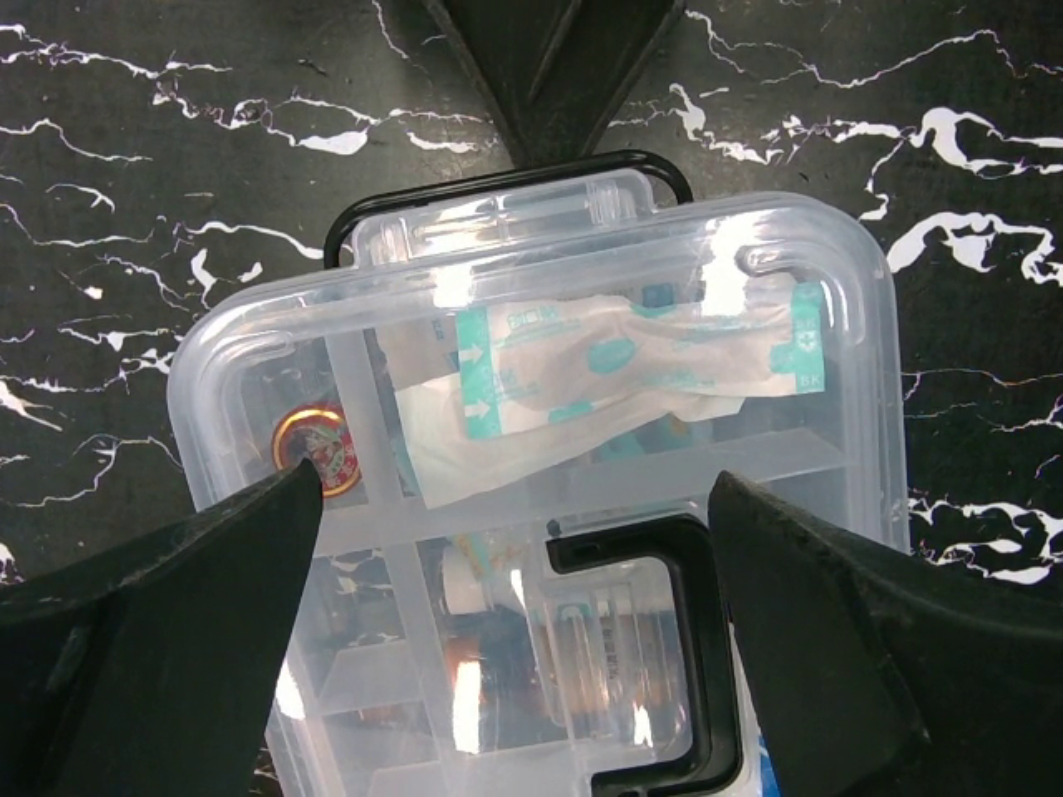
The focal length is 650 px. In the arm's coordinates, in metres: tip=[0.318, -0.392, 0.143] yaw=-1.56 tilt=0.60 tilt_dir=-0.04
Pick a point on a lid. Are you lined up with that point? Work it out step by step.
Lid: pixel (537, 364)
Where the gripper would land if lowered vertically: (510, 465)
Offset right in the image ≈ 0.007 m
Offset up in the image ≈ 0.025 m
Image right, in the arm's axes = (cos(yaw), sin(yaw)) = (cos(-1.56), sin(-1.56)) = (0.011, -1.000)
Image up, in the arm's axes = (-sin(yaw), cos(yaw)) = (1.000, 0.011)
Move = offset right * image right + offset up * image up = 0.007 * (0.011, -1.000) + 0.025 * (1.000, 0.011) = (0.025, -0.007) m
Goal = tip + move = (0.318, -0.392) + (0.025, -0.007) = (0.343, -0.399) m
Length of the move = sqrt(0.025^2 + (-0.007)^2) = 0.026 m
Lined up (within 0.02 m)? 0.026 >= 0.02, so no
